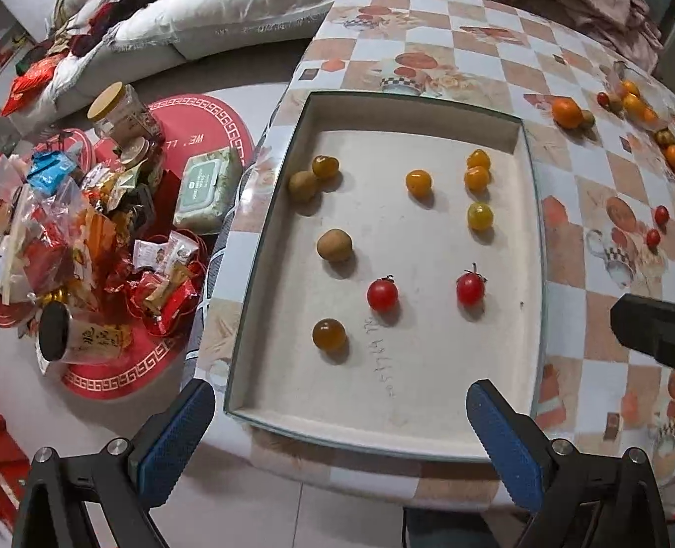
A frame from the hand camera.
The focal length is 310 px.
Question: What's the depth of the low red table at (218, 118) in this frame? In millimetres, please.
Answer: Estimated at 589 mm.

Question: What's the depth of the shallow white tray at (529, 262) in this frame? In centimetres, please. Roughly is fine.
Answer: 21 cm or so.

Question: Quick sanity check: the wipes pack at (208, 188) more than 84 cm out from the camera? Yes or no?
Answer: no

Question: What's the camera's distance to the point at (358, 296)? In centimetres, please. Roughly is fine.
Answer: 23 cm, roughly.

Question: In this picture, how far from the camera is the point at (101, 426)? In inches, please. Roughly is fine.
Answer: About 30 in.

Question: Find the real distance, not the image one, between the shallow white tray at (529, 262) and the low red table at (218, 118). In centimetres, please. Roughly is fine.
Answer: About 66 cm apart.

